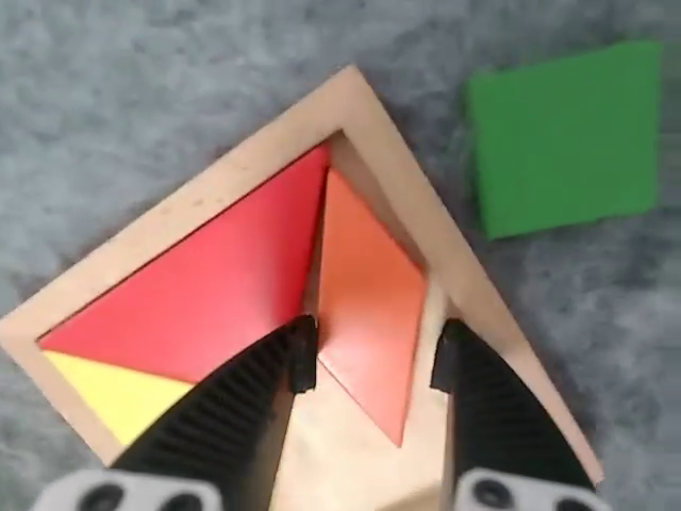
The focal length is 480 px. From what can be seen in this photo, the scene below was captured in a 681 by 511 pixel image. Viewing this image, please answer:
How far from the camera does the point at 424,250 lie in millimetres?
114

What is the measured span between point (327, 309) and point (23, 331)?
86 mm

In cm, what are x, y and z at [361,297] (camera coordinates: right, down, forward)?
(0.3, 1.0, 12.1)

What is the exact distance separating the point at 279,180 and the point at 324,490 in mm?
95

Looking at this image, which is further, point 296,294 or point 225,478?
point 296,294

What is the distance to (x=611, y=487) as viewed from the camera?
13.5 centimetres

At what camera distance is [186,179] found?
0.12 metres

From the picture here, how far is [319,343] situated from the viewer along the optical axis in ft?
0.41

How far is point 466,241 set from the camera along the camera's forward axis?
0.12 metres

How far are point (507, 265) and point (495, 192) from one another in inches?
0.87

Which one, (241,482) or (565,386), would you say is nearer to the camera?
(241,482)

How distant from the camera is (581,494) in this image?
7.5 centimetres

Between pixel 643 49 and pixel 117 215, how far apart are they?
0.13 metres

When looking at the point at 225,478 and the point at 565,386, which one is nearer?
the point at 225,478

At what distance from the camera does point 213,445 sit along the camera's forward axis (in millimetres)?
83

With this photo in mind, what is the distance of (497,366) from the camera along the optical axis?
0.10 m

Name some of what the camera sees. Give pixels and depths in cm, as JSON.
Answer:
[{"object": "wooden tray", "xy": [193, 209], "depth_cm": 11.7}, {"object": "green square", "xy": [564, 132], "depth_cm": 10.1}]

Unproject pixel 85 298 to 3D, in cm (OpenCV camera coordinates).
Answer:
(-7.0, 1.1, 12.8)
